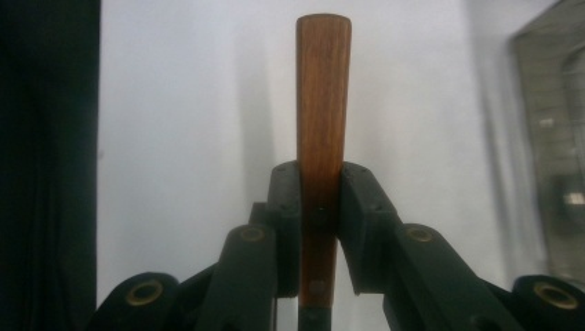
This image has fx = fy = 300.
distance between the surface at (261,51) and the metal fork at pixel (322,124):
10.6 centimeters
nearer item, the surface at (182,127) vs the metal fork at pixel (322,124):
the metal fork at pixel (322,124)
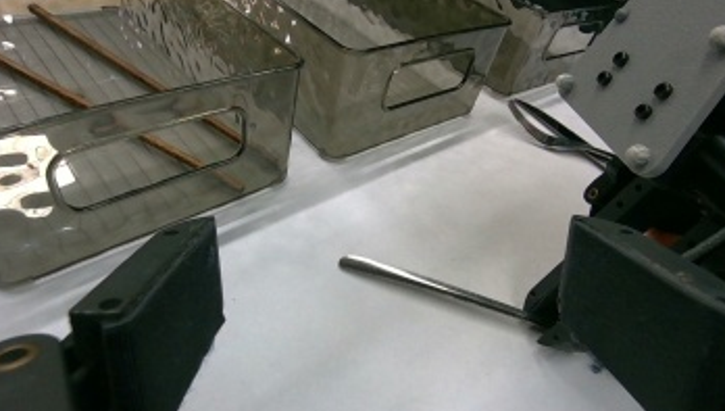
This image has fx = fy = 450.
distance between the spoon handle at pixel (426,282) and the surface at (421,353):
3.8 centimeters
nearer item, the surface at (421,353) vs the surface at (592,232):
the surface at (592,232)
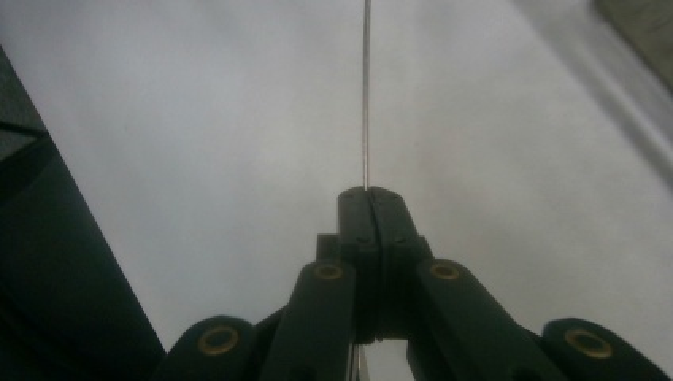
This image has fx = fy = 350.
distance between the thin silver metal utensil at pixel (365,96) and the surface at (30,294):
22.9 centimeters
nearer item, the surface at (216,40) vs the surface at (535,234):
the surface at (535,234)
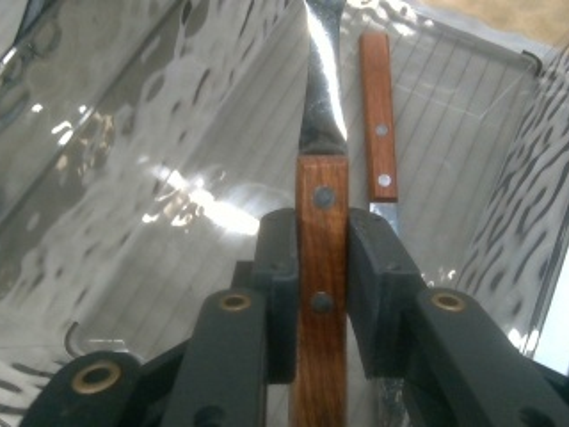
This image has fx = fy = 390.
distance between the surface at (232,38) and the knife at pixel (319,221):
14.1 centimeters
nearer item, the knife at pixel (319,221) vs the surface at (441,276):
the knife at pixel (319,221)
